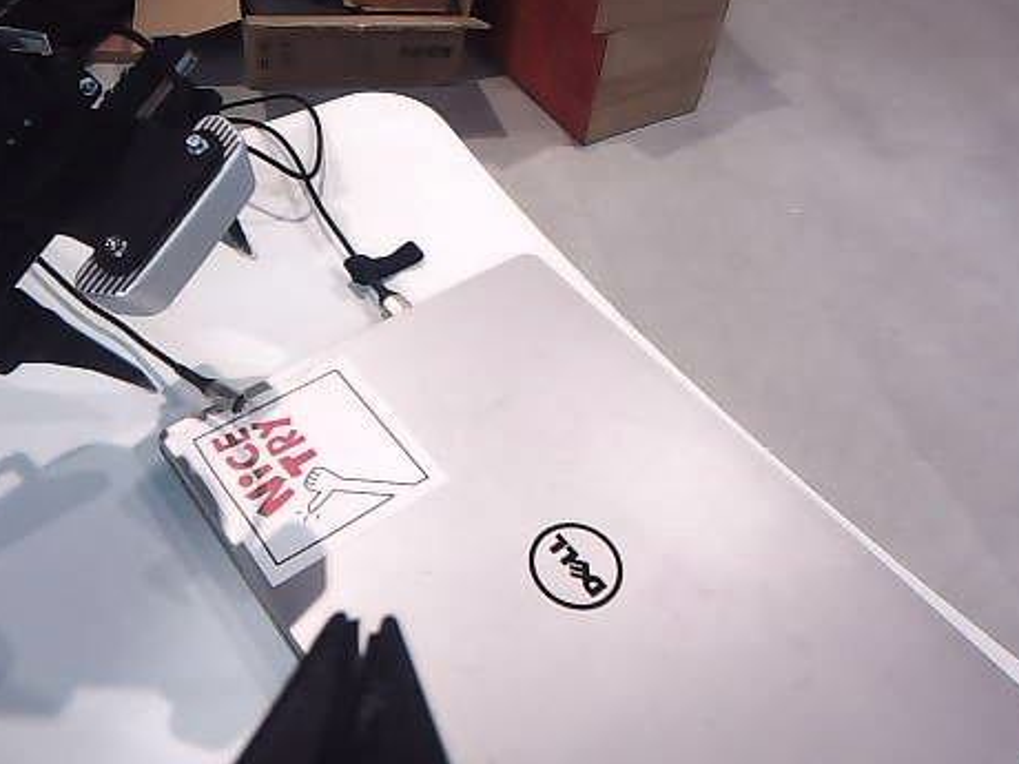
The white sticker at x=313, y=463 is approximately 88 mm in width.
